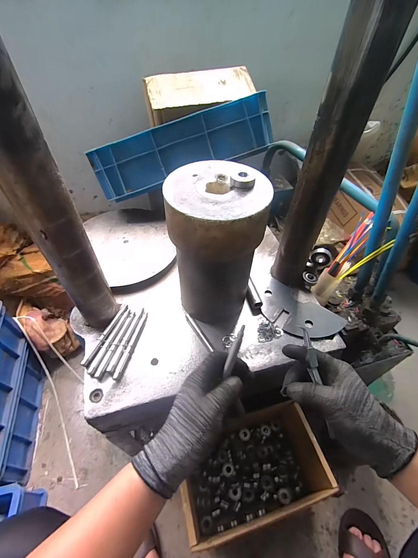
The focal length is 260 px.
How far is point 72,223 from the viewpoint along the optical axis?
34.8 cm

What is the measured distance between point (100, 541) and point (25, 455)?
0.687 meters

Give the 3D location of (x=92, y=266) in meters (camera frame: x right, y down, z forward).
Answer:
(-0.181, -0.020, 0.412)

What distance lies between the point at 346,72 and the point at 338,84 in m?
0.013

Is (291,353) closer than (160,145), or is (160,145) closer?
(291,353)

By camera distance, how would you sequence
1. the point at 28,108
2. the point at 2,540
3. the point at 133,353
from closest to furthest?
the point at 28,108 → the point at 2,540 → the point at 133,353

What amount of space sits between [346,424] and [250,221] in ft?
0.832

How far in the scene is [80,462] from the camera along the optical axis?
73.7 cm

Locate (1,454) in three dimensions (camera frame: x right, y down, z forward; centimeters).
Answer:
(-49.8, 42.0, 63.3)

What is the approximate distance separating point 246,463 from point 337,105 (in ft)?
2.575

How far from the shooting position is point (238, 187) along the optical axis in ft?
1.178

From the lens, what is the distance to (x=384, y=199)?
0.503 m

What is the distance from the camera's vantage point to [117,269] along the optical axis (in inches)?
22.35

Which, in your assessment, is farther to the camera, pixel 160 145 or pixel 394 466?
pixel 160 145

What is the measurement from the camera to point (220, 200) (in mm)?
336

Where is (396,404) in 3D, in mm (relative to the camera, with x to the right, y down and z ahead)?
(599, 401, 843)

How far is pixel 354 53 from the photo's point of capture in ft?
0.954

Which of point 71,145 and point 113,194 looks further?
point 71,145

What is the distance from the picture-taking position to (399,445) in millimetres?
282

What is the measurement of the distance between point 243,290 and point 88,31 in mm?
747

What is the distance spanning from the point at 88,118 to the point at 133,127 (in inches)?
5.13

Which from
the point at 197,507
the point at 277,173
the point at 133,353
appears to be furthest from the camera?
the point at 277,173

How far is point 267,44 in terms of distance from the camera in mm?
835
